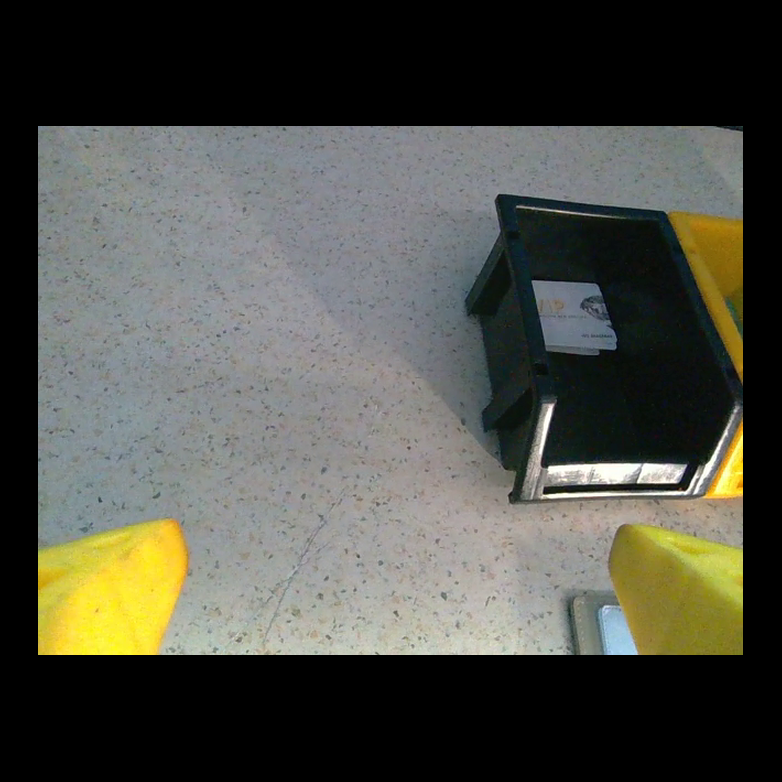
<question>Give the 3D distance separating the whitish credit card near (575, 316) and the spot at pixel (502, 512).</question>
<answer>158 mm.</answer>
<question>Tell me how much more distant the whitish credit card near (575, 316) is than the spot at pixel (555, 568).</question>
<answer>68 mm.</answer>
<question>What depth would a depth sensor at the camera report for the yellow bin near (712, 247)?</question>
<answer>300 mm.</answer>
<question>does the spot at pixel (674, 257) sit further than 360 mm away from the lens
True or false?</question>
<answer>False.</answer>
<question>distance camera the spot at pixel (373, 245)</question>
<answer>336 mm.</answer>
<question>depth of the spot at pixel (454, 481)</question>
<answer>264 mm.</answer>
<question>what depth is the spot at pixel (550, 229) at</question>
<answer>283 mm.</answer>
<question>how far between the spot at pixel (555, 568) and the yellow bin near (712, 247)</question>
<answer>249 mm.</answer>
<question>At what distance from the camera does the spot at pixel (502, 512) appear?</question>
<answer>259 mm.</answer>
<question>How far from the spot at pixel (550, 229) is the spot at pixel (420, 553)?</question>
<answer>222 mm.</answer>
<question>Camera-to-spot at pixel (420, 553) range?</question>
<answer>242 mm.</answer>
